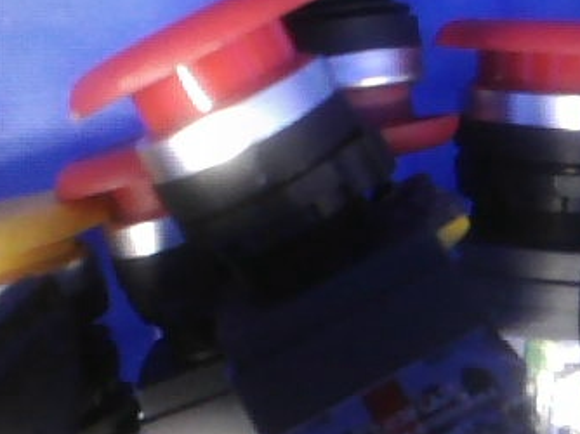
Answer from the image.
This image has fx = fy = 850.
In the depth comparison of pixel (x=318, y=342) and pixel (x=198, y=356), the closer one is pixel (x=318, y=342).
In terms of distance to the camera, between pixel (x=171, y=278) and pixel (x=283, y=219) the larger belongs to pixel (x=171, y=278).
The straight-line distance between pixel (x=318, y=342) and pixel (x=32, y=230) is 0.052 m.
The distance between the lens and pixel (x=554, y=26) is 0.131 m.
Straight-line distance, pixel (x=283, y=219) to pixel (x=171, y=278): 0.037 m.
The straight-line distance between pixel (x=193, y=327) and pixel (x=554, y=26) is 0.076 m.
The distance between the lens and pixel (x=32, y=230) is 0.137 m.
